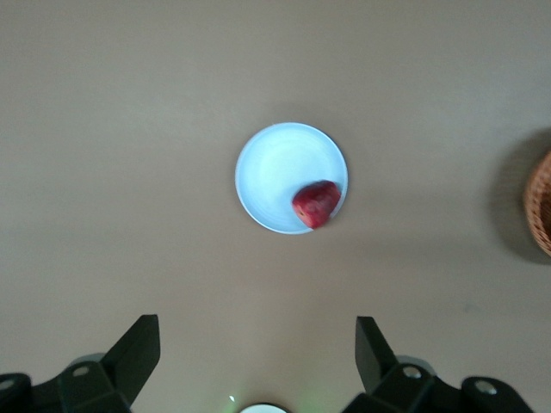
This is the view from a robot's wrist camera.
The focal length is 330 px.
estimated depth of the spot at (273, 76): 59 cm
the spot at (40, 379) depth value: 74 cm
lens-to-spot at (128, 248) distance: 67 cm
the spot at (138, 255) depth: 67 cm
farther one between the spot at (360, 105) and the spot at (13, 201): the spot at (13, 201)
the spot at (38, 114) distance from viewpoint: 64 cm
